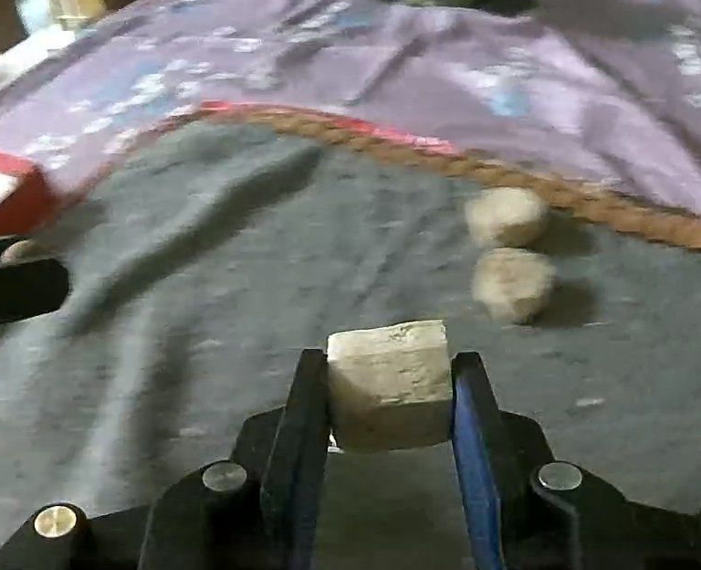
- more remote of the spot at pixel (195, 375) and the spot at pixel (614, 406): the spot at pixel (195, 375)
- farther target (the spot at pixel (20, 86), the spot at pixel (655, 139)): the spot at pixel (20, 86)
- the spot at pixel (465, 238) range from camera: 23.5 centimeters
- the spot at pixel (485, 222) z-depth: 22.4 centimeters
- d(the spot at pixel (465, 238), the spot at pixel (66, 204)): 23.0 centimeters
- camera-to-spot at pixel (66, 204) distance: 30.3 centimeters
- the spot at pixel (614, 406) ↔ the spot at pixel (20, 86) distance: 56.1 centimeters
